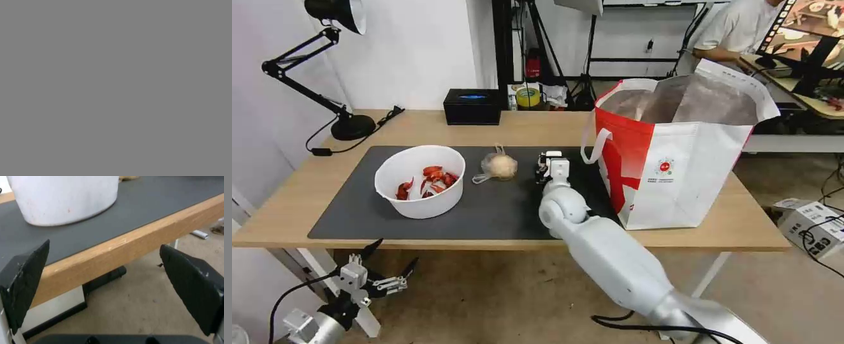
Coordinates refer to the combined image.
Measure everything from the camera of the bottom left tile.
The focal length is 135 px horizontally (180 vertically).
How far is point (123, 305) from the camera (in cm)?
104.8
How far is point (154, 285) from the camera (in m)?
1.145
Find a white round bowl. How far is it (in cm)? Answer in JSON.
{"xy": [61, 182], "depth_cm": 17.6}
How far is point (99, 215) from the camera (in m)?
0.219
